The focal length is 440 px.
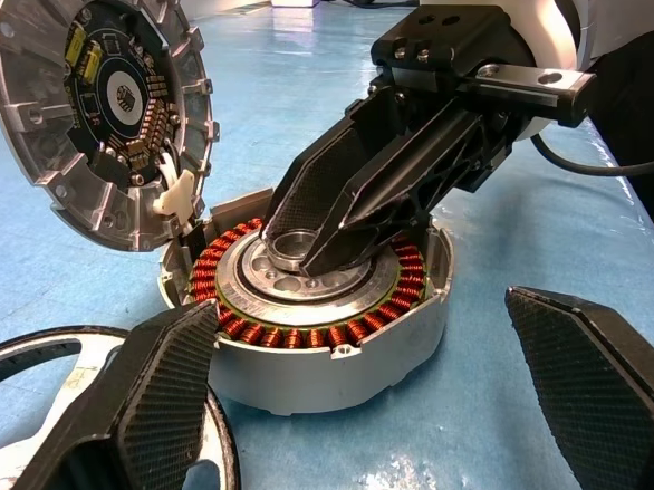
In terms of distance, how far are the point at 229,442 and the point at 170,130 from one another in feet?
0.348

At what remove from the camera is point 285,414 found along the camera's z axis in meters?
0.120

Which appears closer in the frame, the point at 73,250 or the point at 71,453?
the point at 71,453

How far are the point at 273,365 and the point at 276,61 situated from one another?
18.81 inches

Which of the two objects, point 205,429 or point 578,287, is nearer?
point 205,429

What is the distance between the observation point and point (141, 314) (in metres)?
0.169

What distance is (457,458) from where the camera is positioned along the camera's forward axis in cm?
12.5

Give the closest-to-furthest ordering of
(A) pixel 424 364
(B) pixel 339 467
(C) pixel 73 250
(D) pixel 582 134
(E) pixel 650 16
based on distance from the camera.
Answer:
(B) pixel 339 467 → (A) pixel 424 364 → (E) pixel 650 16 → (C) pixel 73 250 → (D) pixel 582 134

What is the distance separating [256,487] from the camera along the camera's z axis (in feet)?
0.383

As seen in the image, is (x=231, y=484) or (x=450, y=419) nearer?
(x=231, y=484)

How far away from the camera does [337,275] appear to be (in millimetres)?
136

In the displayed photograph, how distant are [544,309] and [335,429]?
0.072 metres

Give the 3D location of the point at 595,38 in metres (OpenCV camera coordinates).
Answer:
(0.106, -0.082, 0.173)

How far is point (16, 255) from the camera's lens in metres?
0.205

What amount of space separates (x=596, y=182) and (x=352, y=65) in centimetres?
32.0

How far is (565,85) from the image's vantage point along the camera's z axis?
11.5 cm

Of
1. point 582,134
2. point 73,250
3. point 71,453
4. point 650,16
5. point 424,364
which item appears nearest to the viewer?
point 71,453

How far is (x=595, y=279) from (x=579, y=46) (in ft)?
0.321

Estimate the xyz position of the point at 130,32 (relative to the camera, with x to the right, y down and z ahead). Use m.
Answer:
(-0.060, -0.065, 0.134)

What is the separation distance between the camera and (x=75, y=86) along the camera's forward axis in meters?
0.113

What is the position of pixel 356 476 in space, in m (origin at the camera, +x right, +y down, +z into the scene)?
(0.008, 0.064, 0.120)

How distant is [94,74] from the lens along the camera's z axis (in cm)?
11.8

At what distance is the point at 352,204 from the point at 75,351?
0.082 meters
